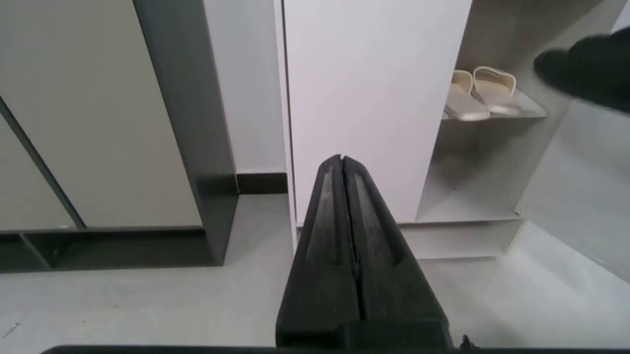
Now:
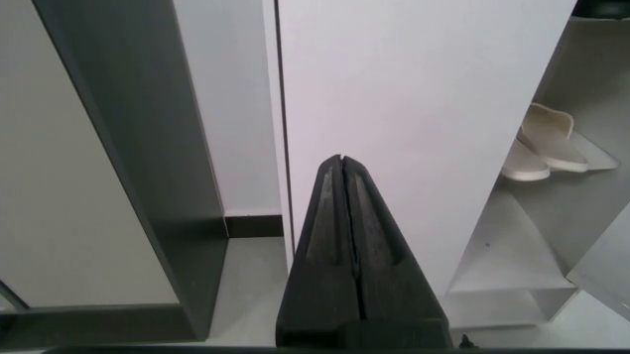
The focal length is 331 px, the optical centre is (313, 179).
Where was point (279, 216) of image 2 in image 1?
[284, 174]
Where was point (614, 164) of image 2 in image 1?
[544, 113]
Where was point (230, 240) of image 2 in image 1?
[240, 196]
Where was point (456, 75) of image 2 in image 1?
[405, 30]
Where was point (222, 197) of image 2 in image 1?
[235, 158]
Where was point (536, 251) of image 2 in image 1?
[493, 193]
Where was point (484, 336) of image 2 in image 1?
[451, 268]
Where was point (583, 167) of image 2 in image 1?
[516, 111]
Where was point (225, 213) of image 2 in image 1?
[237, 171]
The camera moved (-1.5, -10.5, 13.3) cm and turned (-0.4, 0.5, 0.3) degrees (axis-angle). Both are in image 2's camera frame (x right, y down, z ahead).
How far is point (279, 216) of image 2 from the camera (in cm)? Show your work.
Same point in image 1: (284, 174)
Lens distortion: small
With the camera's turn undone = (284, 174) rotated by (0.4, -0.5, -0.3) degrees = (281, 172)
Shift in y = 172 - 216 = -44 px
Pixels from centre = 172 - 179 = -7 px
Depth = (focal length × move down - pixels from centre × move ahead) / shift = (331 × (-10.5) - (-7) × 13.3) / (-44) = (-3475.5 - (-93.1)) / (-44) = -3382.4 / (-44) = 76.9 cm
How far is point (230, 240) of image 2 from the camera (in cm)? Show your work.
Same point in image 1: (240, 196)
Lens distortion: small
With the camera's turn undone = (240, 196) rotated by (0.4, -0.5, -0.3) degrees = (237, 194)
Shift in y = 194 - 240 = -46 px
Pixels from centre = 194 - 179 = 15 px
Depth = (focal length × move down - pixels from centre × move ahead) / shift = (331 × (-10.5) - 15 × 13.3) / (-46) = (-3475.5 - 199.5) / (-46) = -3675 / (-46) = 79.9 cm
